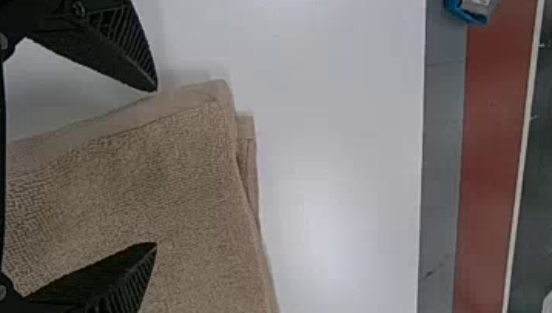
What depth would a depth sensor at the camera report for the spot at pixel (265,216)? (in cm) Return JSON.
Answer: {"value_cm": 27.4}
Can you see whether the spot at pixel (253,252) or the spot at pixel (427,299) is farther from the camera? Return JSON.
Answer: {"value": "spot at pixel (427,299)"}
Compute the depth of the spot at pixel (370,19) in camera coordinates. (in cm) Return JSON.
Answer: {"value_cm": 29.3}
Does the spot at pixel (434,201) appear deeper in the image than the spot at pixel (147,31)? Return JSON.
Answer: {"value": true}
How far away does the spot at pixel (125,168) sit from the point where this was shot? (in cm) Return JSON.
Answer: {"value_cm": 20.3}
